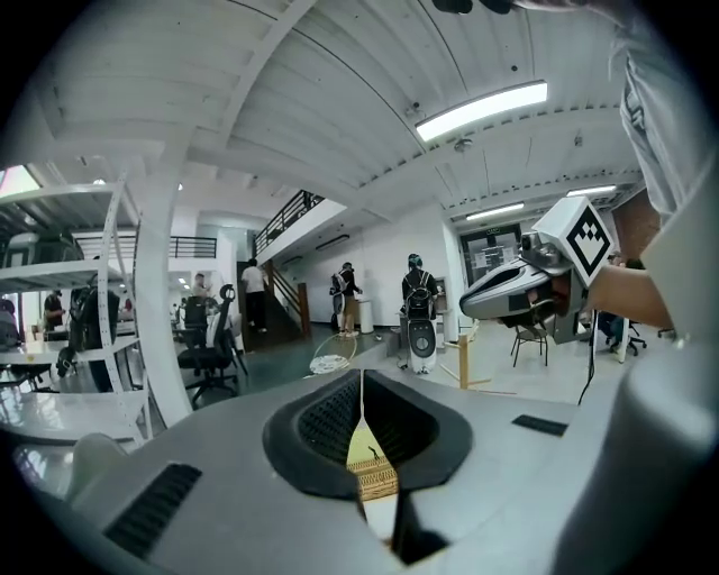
**What's the camera's distance to the point at (312,279)?**
5.29 m

**What's the camera's distance to the stairs at (288,294)?**
4.29 m

**What's the camera's distance to the point at (461,275)?**
3.75 m

**What's the camera's distance to the point at (479,328)?**
3.49 m

